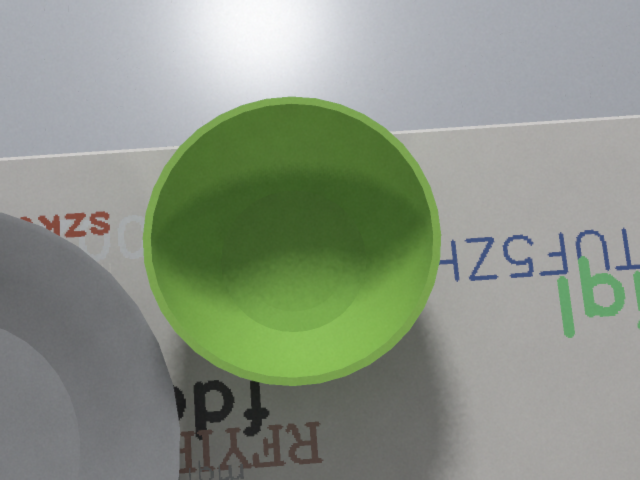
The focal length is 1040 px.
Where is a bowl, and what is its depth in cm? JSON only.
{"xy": [292, 241], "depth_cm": 42.9}
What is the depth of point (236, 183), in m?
0.43
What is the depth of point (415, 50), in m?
1.42
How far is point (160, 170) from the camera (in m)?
0.44
